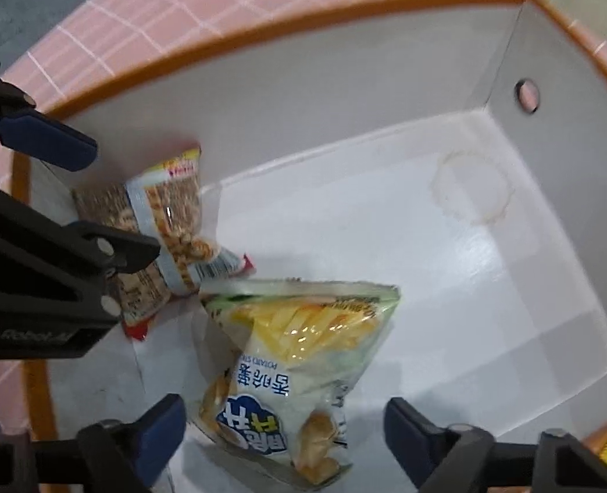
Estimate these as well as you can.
Operator: Is the spot at x=82, y=392 more distant from the camera than 10 cm?
Robot: Yes
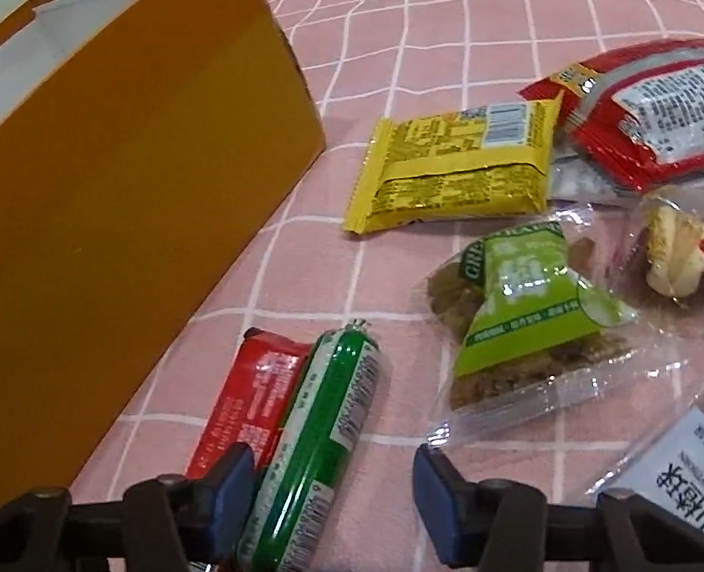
Operator: Is the spot at x=605, y=236 more distant from the camera than 8 cm?
Robot: Yes
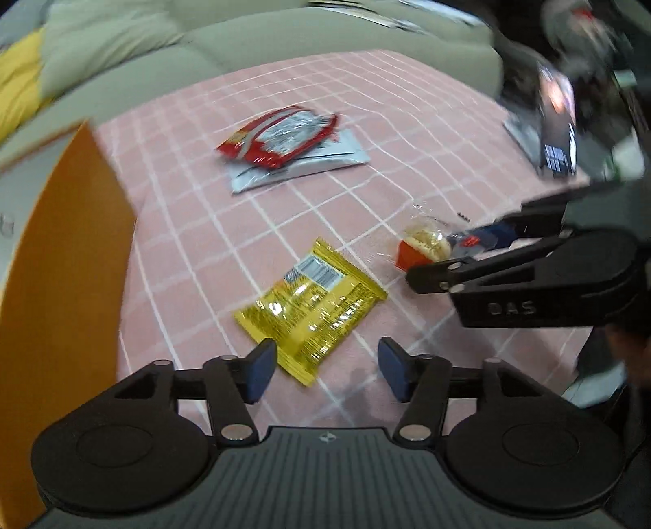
Operator: Is the spot at x=191, y=252 more distant from the camera than 30 cm?
Robot: No
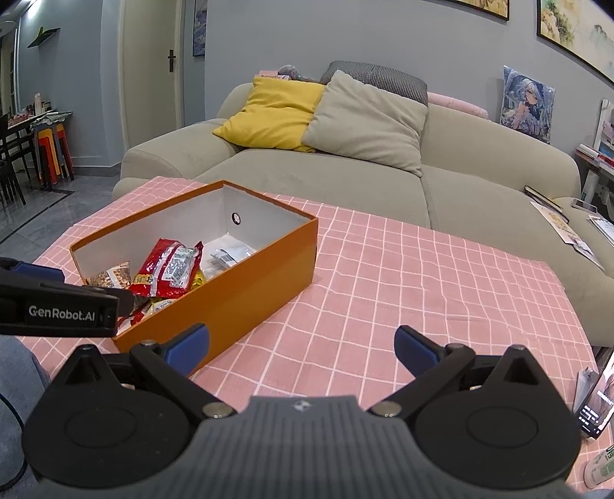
Operator: Is the spot at x=354, y=210 more distant from the camera than 100 cm?
Robot: No
